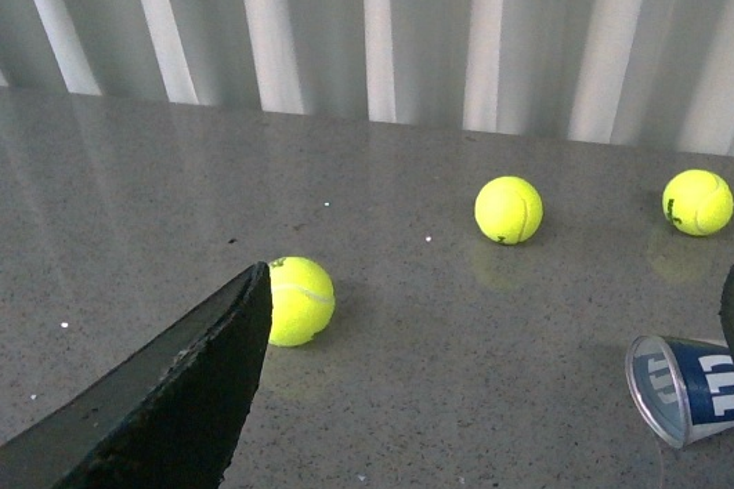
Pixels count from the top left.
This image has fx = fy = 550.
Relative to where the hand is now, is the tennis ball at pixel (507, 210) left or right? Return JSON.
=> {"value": "right"}
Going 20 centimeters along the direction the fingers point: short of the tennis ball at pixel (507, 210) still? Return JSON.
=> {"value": true}
